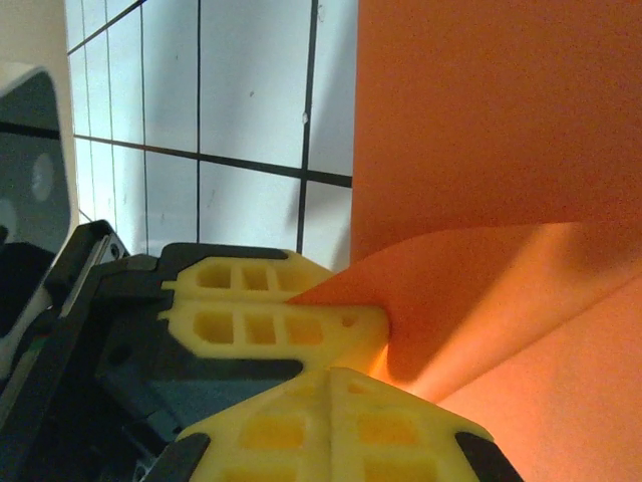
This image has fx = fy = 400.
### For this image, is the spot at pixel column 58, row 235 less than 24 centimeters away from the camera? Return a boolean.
True

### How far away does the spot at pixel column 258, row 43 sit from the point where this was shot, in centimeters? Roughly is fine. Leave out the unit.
17

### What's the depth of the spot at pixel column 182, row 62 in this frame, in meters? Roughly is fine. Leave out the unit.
0.23

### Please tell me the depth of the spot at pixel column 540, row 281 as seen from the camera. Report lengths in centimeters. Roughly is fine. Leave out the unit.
9

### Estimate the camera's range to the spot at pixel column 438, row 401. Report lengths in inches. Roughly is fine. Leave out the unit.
5

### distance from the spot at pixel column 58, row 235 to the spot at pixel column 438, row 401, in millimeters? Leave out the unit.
119

